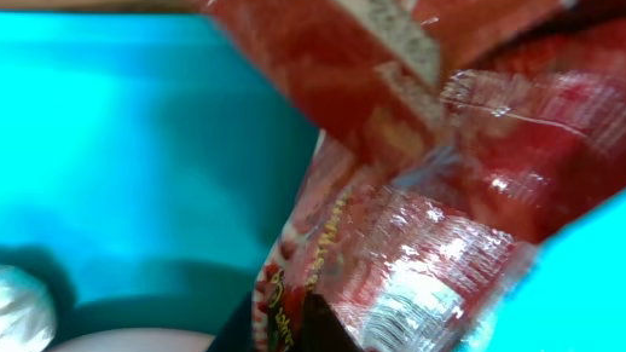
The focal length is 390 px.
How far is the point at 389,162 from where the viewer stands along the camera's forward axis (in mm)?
86

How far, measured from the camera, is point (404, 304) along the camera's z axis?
0.290 ft

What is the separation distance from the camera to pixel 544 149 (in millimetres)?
77

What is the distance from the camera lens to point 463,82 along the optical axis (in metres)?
0.081

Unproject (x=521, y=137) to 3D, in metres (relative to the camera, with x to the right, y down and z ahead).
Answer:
(0.040, -0.007, 0.077)

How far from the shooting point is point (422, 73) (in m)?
0.081

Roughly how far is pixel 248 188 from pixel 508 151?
0.059m

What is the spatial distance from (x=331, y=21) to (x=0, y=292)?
0.112 m

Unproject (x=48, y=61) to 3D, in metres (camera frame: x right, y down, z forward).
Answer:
(-0.064, -0.028, 0.091)

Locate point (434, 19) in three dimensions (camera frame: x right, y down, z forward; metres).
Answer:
(0.024, -0.032, 0.081)

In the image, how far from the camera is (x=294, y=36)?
8.0 cm

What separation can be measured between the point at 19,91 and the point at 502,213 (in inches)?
4.65

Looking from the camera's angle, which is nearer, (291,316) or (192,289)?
(291,316)

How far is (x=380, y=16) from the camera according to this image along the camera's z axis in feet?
0.256

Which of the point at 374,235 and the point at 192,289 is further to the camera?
the point at 192,289

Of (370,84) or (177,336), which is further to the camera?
(177,336)

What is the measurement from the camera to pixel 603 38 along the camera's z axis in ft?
0.237

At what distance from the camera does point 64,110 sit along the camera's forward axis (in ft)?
0.317

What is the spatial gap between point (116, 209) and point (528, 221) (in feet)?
0.337

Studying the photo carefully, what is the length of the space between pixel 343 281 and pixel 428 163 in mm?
31

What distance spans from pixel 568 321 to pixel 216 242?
3.77 inches
